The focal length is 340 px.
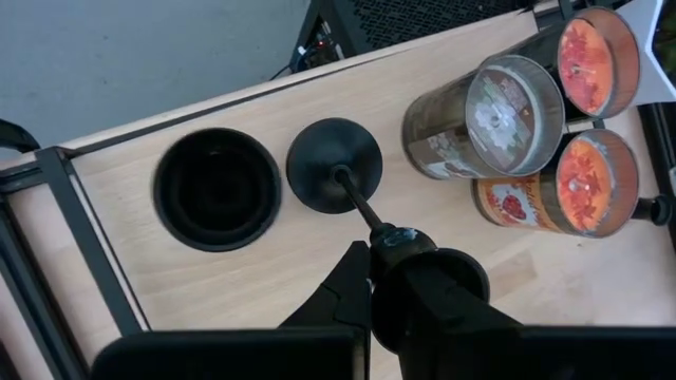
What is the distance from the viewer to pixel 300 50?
93.7 centimetres

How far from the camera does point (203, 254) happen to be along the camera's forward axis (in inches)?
9.67

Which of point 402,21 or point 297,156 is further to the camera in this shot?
point 402,21

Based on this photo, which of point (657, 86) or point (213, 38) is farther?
point (213, 38)

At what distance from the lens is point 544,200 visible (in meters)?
0.233

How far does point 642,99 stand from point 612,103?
26.9 cm

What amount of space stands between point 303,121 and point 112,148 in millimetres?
133

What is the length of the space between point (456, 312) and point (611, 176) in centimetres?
26.7

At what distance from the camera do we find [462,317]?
0.060 meters

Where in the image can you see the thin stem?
[364, 206]

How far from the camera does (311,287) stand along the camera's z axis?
268mm

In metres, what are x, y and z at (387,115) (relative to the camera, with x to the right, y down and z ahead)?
(0.038, -0.065, 0.283)

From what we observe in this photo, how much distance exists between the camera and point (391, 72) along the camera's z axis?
283 mm

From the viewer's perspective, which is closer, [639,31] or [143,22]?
[639,31]

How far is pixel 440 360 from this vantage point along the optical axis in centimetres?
5.7

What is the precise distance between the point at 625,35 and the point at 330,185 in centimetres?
23.4

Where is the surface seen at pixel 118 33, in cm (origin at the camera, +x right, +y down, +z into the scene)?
(-70.9, -51.4, 108.2)

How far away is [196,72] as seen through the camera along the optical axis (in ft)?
3.755
